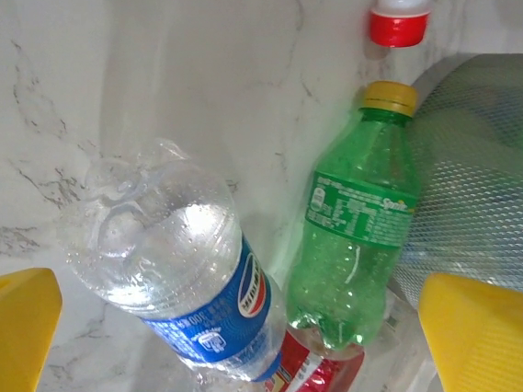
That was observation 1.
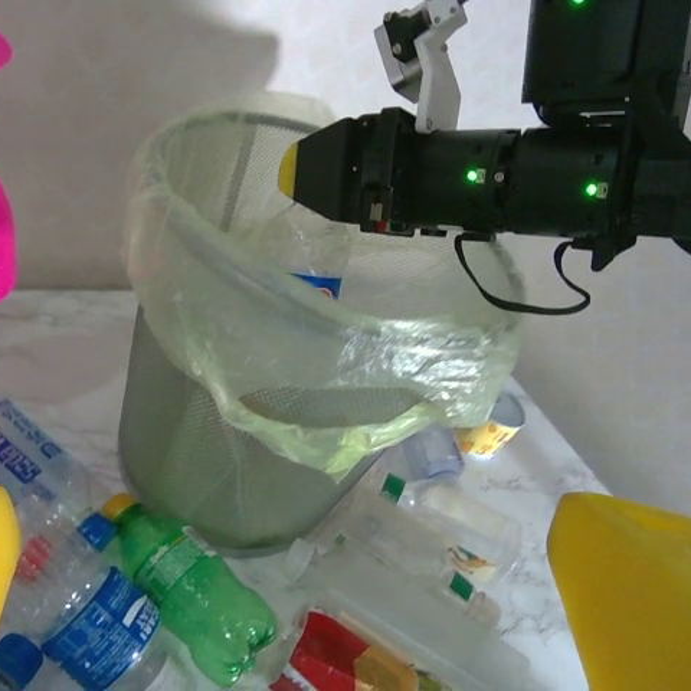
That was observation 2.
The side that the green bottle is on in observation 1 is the right.
